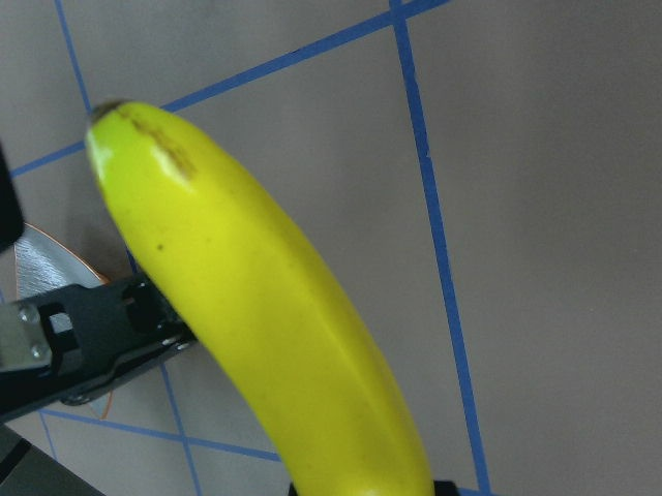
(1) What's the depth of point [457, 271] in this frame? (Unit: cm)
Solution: 37.4 cm
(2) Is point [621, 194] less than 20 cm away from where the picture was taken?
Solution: no
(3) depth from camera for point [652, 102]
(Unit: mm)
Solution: 283 mm
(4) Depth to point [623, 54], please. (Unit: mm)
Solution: 284 mm
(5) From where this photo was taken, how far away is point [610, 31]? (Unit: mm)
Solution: 285 mm
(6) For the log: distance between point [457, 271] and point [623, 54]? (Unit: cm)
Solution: 17.9 cm
